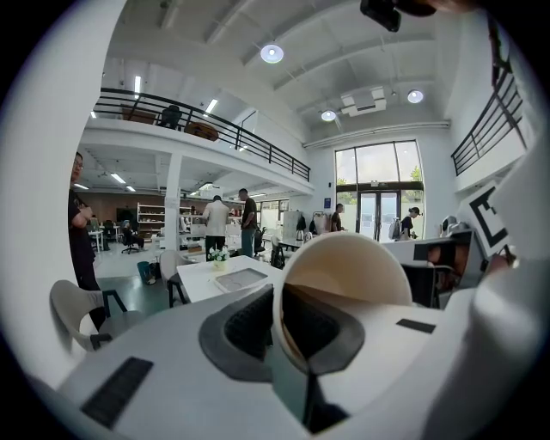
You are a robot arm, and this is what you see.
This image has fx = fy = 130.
### What's the distance to point (302, 235) from the camera position? Round it. Write numbers in words.
two hundred sixty centimetres

### What's farther from the viewpoint: point (182, 132) or point (301, 149)?
point (301, 149)

### From point (301, 149), how far is point (302, 235)? Round it. Write numbers in words.
four hundred seventy-three centimetres

